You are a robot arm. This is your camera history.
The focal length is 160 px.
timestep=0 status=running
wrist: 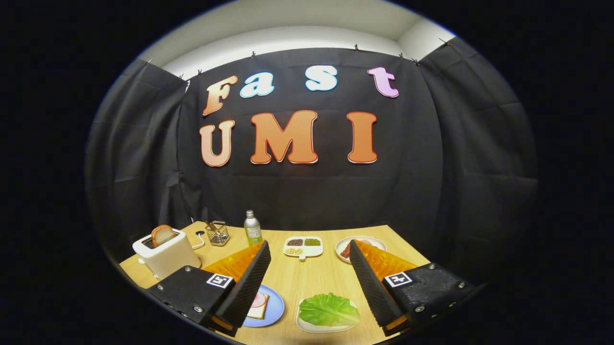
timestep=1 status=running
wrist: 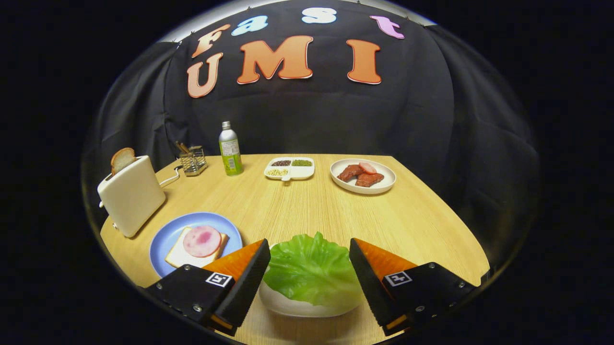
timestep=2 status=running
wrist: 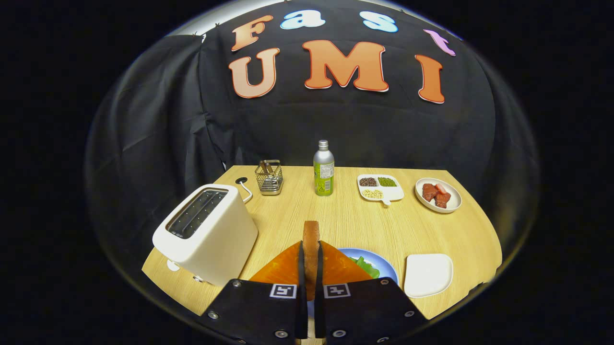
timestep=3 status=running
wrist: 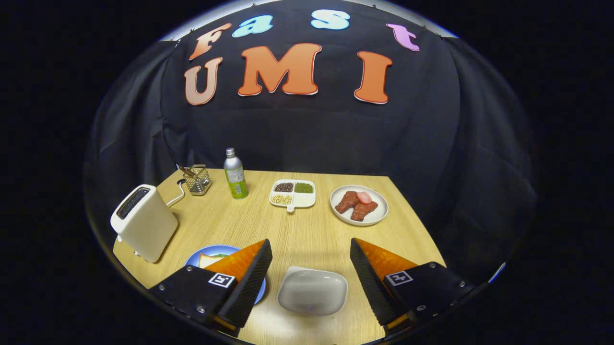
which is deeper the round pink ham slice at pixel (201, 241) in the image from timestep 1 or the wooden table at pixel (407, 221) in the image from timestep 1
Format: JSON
{"value": "wooden table"}
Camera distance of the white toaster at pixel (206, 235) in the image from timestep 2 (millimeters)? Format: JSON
{"value_mm": 194}
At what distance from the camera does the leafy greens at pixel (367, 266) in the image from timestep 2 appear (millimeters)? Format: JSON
{"value_mm": 271}
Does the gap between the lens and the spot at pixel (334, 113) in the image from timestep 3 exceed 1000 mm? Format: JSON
{"value": false}
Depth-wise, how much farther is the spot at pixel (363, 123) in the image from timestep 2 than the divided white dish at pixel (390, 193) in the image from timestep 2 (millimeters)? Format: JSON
{"value_mm": 159}
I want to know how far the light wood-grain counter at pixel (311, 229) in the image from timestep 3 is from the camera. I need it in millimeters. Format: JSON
{"value_mm": 438}
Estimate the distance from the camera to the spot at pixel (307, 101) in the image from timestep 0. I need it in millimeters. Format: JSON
{"value_mm": 775}
